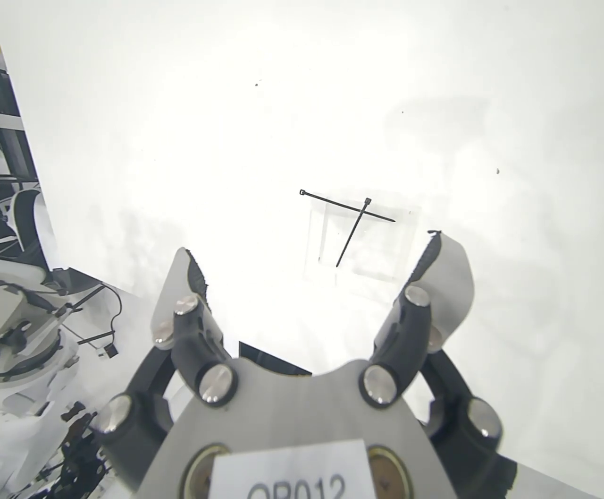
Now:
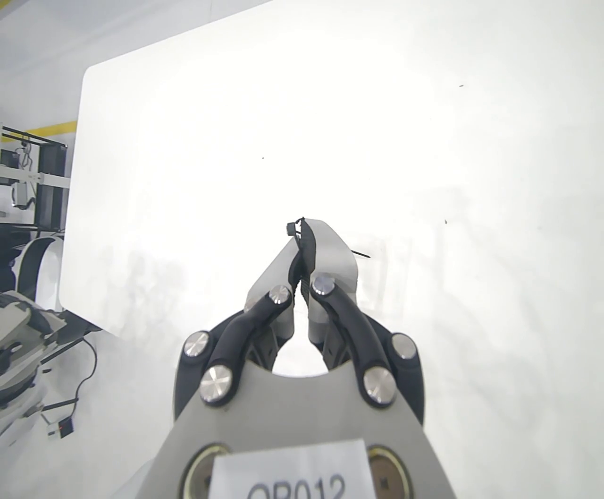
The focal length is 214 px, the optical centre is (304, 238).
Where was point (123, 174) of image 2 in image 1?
[82, 113]
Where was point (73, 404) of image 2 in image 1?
[112, 335]
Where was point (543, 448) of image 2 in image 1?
[552, 391]
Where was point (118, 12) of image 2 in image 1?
out of view
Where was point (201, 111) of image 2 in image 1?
[160, 8]
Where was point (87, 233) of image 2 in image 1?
[65, 189]
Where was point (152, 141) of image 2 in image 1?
[104, 62]
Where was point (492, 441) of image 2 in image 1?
[502, 383]
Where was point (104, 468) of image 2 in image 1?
hidden
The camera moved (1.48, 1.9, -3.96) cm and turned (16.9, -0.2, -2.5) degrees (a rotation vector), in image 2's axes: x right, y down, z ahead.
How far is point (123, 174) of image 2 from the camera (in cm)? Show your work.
In image 1: (82, 113)
Lens distortion: too large to triangulate
Depth by eye ≈ 43.1 cm
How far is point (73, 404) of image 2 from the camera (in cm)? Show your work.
In image 1: (112, 335)
Lens distortion: too large to triangulate
Depth by eye ≈ 188.0 cm
